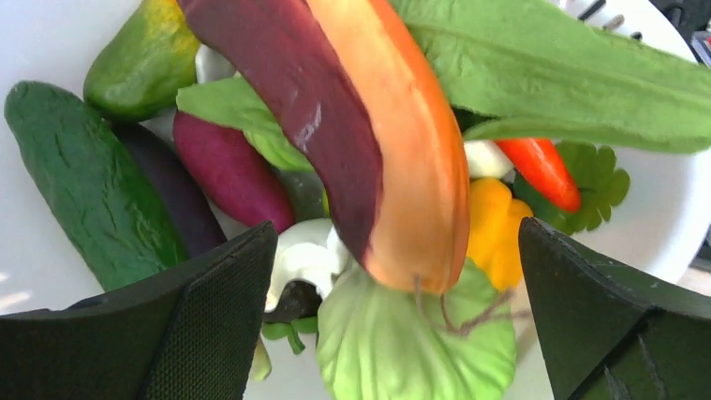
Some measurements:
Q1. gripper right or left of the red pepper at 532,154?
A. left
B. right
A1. A

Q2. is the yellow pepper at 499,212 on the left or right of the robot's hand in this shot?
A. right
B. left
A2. A

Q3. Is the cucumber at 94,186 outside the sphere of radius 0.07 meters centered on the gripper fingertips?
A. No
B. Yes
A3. B

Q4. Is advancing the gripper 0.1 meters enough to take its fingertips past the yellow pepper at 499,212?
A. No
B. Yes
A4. B

